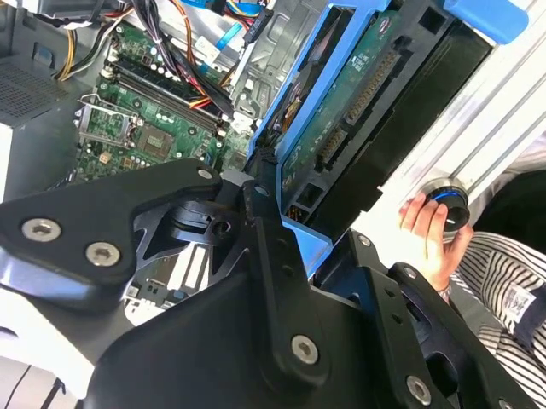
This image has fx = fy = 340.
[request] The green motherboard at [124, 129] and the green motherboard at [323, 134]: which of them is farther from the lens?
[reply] The green motherboard at [124, 129].
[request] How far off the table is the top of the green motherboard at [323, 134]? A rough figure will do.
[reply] 327 mm.
